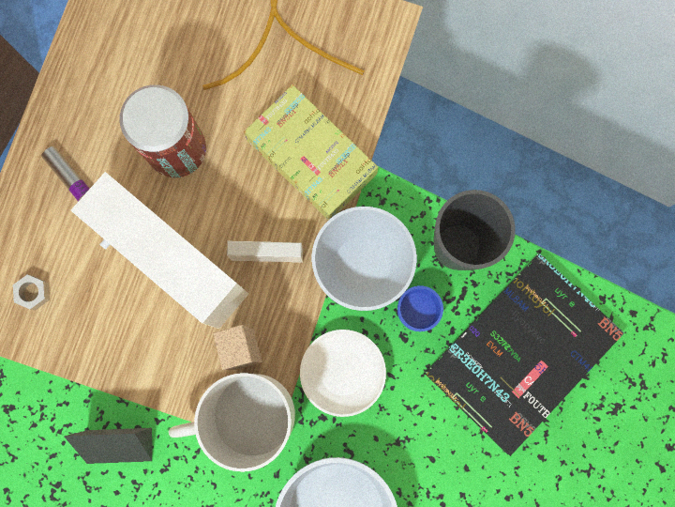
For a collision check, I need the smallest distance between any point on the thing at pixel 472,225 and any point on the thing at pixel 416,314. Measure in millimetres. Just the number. 29
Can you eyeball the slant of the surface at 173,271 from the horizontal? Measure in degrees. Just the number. 0
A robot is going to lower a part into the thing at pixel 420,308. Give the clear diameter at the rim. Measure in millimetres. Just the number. 41
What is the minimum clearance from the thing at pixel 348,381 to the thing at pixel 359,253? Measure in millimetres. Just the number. 24
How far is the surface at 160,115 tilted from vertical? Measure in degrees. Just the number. 90
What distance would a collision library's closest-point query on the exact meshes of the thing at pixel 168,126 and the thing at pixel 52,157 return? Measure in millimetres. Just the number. 68
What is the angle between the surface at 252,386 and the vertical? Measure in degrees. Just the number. 90
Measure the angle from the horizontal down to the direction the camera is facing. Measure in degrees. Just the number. 82
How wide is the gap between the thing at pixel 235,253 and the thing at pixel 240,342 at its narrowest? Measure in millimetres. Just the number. 73
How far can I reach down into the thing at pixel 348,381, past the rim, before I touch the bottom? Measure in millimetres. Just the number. 23
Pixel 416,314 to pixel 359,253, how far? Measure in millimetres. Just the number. 89
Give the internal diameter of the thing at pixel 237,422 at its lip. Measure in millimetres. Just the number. 84
